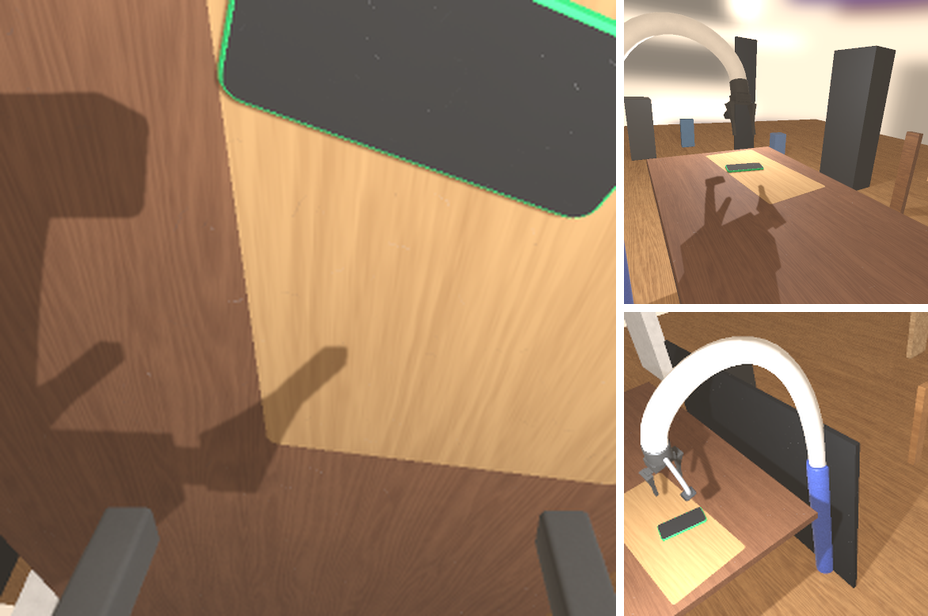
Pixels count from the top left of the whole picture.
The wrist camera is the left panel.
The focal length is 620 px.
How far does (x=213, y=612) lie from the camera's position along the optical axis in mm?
900

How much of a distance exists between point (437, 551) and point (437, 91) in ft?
1.619

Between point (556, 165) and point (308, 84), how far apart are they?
0.095 metres

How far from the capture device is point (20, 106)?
25.6 cm

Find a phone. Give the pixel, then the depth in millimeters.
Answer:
(439, 56), 195 millimeters

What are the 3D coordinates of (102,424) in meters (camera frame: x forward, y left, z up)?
(0.474, 0.147, -0.084)

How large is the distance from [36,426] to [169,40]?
36.2 cm

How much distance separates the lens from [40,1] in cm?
21.8

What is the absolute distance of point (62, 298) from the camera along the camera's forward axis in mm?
356

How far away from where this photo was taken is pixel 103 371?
412 millimetres

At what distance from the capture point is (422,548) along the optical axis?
0.586m

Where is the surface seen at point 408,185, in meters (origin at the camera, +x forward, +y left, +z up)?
(0.249, -0.042, 0.051)

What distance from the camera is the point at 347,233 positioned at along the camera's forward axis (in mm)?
277

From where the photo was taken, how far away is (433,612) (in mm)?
755
